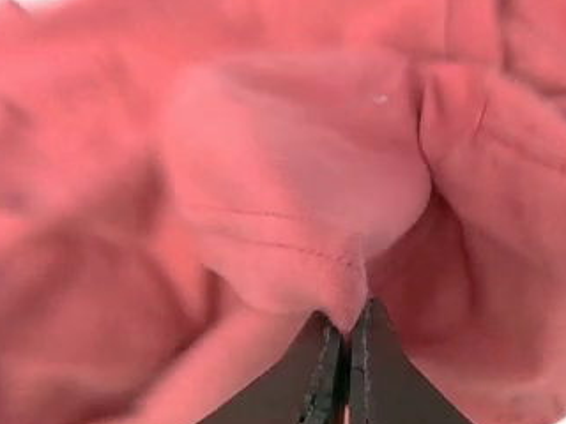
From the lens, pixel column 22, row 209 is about 277 mm away.
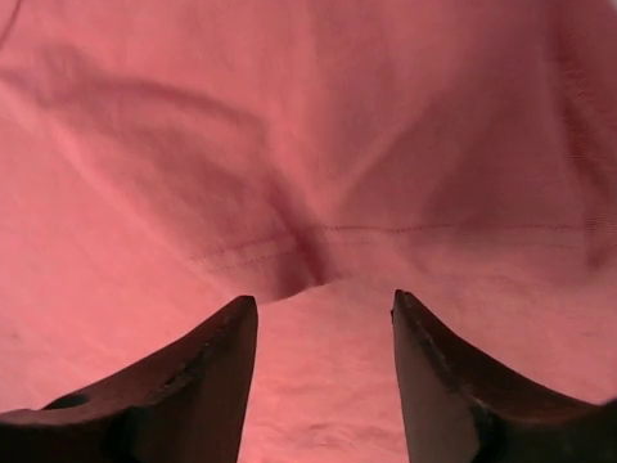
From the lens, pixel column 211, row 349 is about 101 mm away.
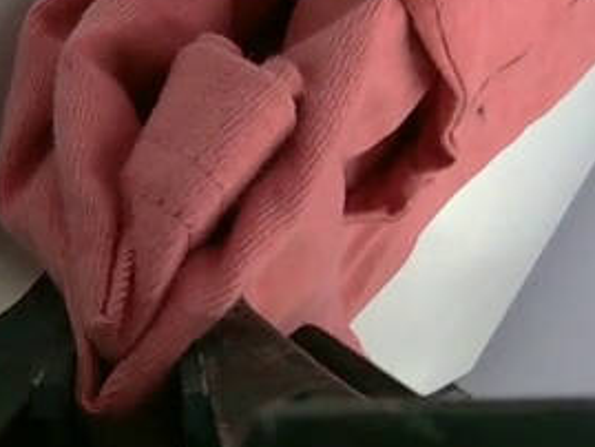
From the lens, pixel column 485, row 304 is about 671 mm away.
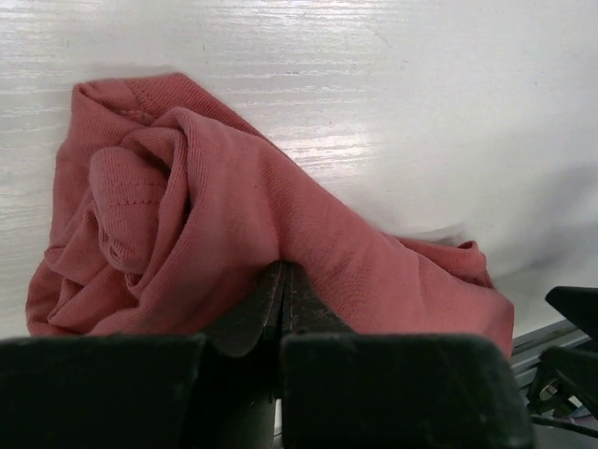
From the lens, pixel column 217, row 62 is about 131 mm away.
